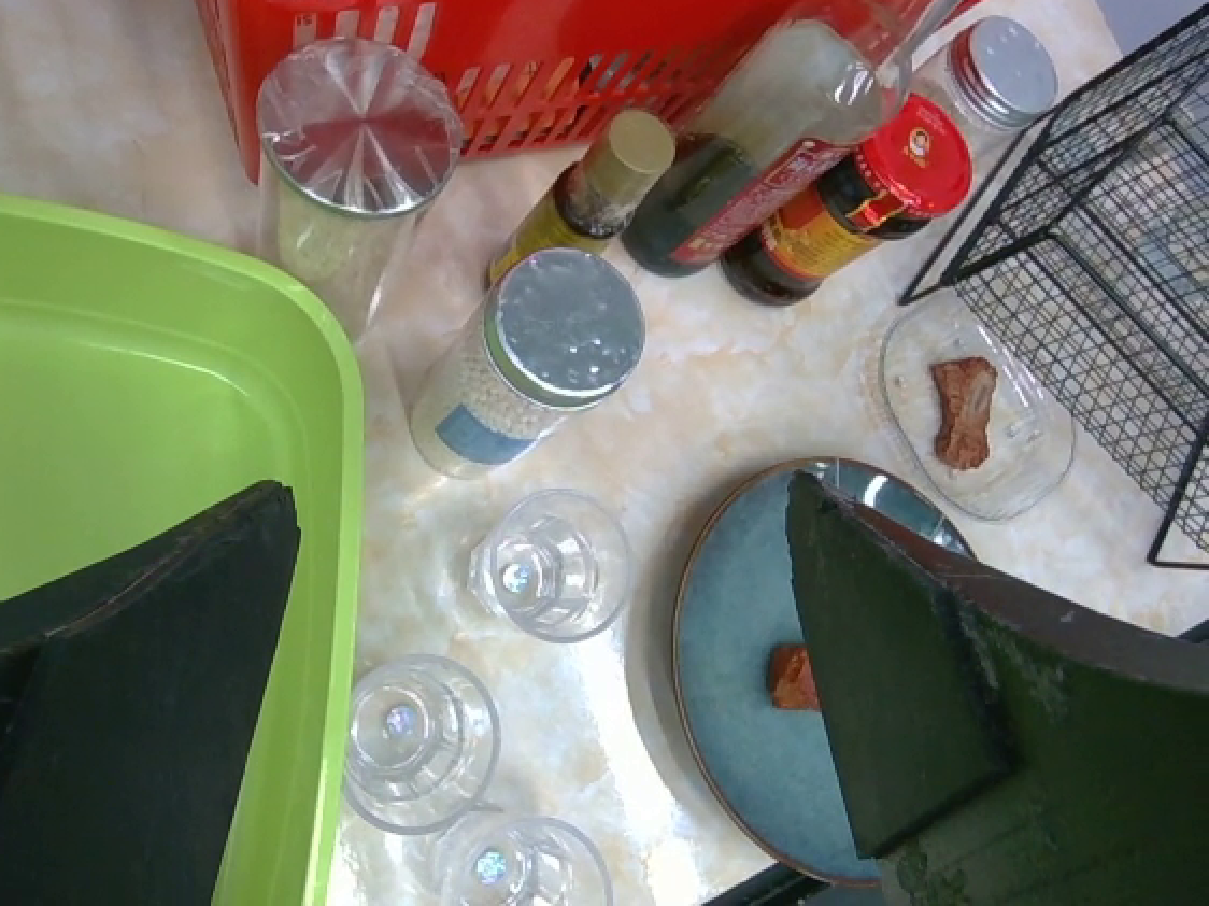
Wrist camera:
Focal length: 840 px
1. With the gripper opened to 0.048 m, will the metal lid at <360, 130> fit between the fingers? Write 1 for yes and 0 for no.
0
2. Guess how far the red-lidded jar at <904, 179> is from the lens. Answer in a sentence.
From the viewpoint of this photo, the red-lidded jar at <904, 179> is 38.7 cm away.
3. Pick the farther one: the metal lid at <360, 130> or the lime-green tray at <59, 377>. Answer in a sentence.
Between the metal lid at <360, 130> and the lime-green tray at <59, 377>, the more distant from the lens is the lime-green tray.
